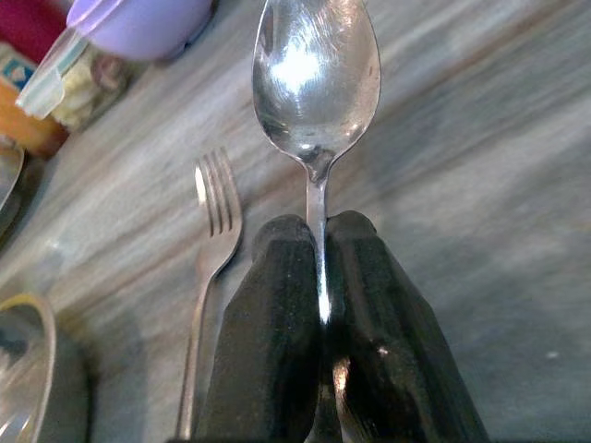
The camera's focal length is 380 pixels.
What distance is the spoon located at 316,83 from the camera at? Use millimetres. Looks like 119 millimetres.
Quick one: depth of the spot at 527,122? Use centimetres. Maybe 9.9 centimetres.
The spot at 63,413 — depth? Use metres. It's about 0.134 metres away.
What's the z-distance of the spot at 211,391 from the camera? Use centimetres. Estimated at 5.7 centimetres.
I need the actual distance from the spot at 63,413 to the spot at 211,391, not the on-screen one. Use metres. I'd say 0.115 metres.
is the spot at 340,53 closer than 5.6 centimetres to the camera No
